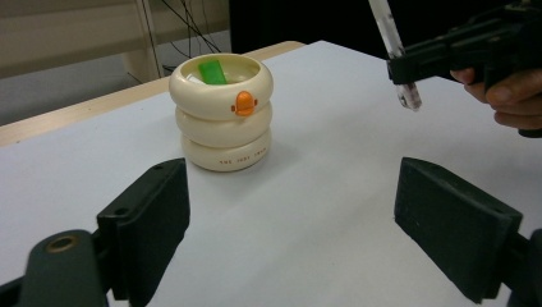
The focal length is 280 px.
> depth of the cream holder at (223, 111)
243 mm.
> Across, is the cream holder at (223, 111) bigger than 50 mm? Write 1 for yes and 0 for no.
1
